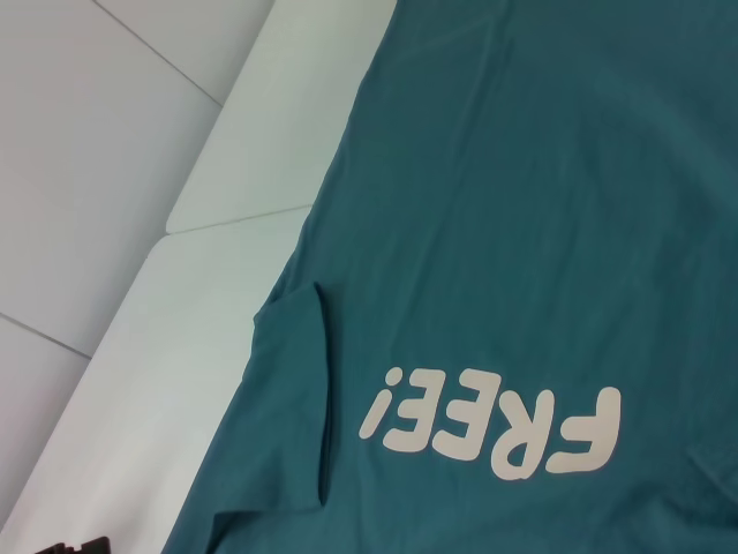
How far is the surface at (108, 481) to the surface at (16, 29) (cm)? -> I'd say 53.3 cm.
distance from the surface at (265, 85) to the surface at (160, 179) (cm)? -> Around 19.2 cm, point to point.
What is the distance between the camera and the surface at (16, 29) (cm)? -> That's 82.1 cm.
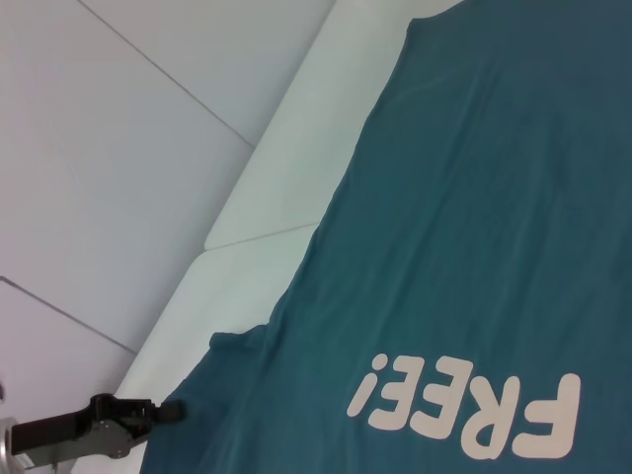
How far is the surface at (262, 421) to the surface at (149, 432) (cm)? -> I'd say 13.0 cm.
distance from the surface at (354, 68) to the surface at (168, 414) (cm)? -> Around 55.5 cm, point to point.
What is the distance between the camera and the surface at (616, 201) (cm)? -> That's 37.6 cm.
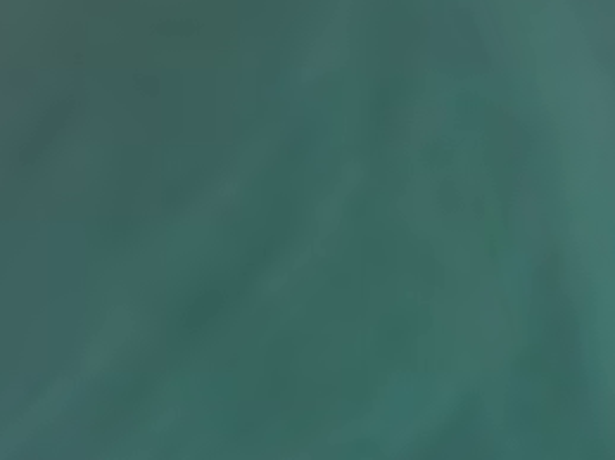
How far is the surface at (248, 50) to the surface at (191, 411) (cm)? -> I'd say 10.1 cm.
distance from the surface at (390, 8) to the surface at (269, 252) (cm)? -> Around 8.1 cm, point to point.
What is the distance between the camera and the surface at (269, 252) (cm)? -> That's 32.4 cm.
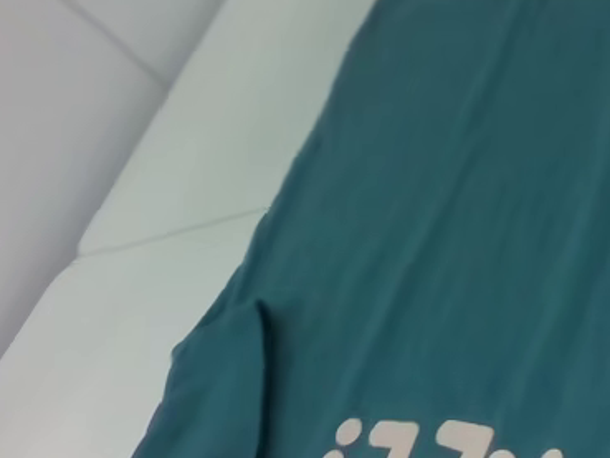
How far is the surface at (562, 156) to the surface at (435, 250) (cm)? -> I'd say 7.8 cm.
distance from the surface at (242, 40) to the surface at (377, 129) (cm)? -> Around 38.4 cm, point to point.
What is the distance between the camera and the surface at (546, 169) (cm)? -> That's 46.6 cm.
